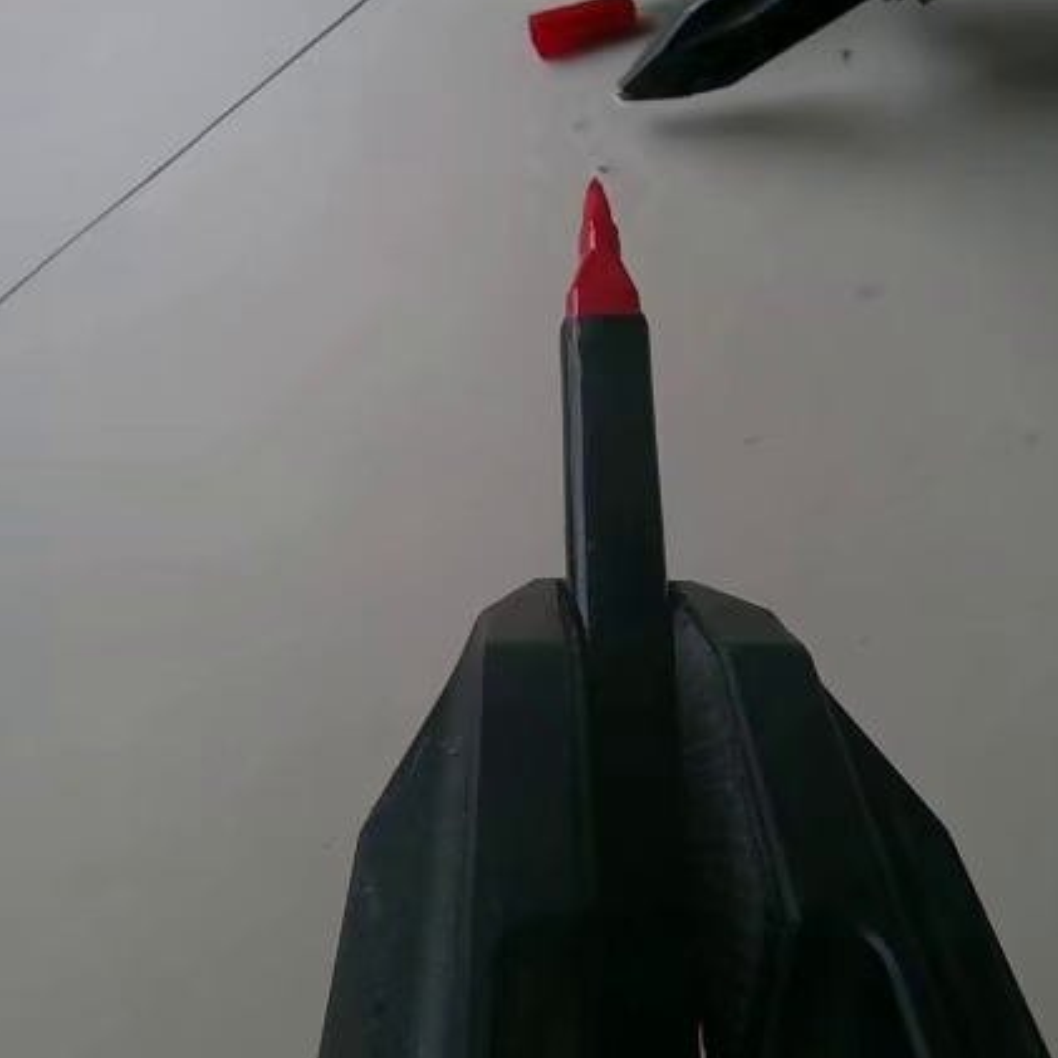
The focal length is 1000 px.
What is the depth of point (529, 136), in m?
0.261
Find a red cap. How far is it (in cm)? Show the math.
Position in the image: (569, 31)
Endpoints: (531, 40), (636, 12)
Apparent size = √((636 − 531)² + (40 − 12)²) = 109 px
Physical size ≈ 3.1 cm
Distance from the camera = focal length × physical size ÷ apparent size = 1000 × 3.1 ÷ 109 = 28.4 cm
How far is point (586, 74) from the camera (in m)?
0.273
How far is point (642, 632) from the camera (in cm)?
8.6
